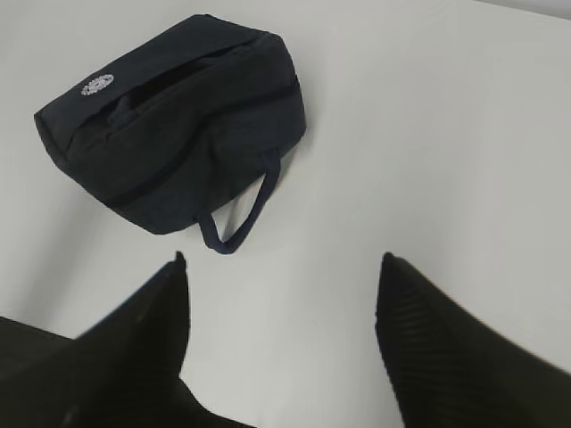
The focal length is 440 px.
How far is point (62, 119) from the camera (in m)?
0.402
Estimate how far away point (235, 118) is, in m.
0.402
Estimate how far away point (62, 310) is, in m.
0.463
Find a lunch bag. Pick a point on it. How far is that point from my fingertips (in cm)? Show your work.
Where the fingertips would meet: at (283, 289), depth ≈ 12.1 cm
Lunch bag: at (179, 117), depth ≈ 36.4 cm
Forward = object depth - fingertip depth = 36.4 - 12.1 = 24.3 cm
Right of the fingertips ≈ -8.8 cm
Down from the fingertips ≈ -9.2 cm
Straight-line distance = √(forward² + right² + down²) = √(24.3² + (-8.8)² + (-9.2)²) = 27.4 cm
